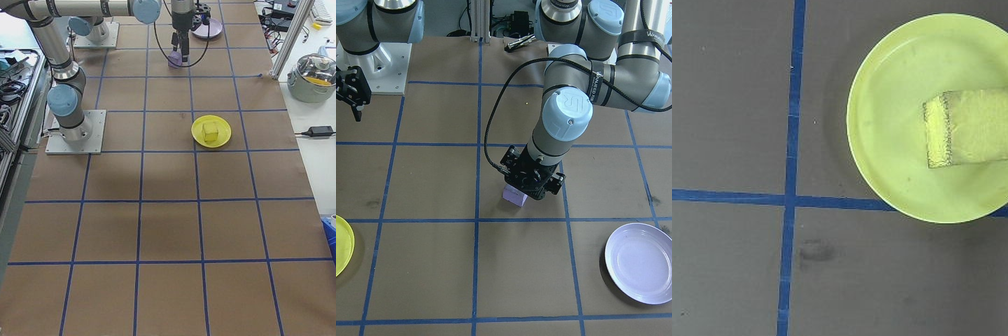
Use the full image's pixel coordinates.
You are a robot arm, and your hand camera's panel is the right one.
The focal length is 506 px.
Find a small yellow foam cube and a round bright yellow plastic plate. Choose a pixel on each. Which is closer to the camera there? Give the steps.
Small yellow foam cube: at (975, 128), depth ≈ 40.9 cm
Round bright yellow plastic plate: at (891, 153), depth ≈ 46.5 cm
Comparison: 40.9 < 46.5
Answer: small yellow foam cube
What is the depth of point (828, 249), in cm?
47.1
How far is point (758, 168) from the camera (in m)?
0.460
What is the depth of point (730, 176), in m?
0.459
